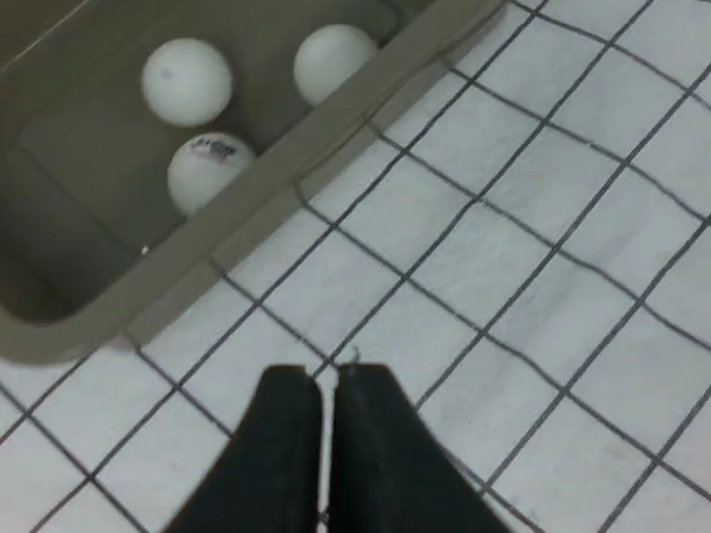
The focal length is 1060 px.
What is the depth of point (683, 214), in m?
0.438
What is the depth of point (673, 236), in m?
0.434
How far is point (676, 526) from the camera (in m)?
0.382
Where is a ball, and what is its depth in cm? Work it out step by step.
Position in the image: (184, 78)
Edges: (142, 82), (232, 82)
Size in pixels = 232 - 142 = 90 px
Physical size ≈ 4.1 cm
Distance = focal length · physical size / size in pixels = 1060 · 4.1 / 90 = 48.3 cm
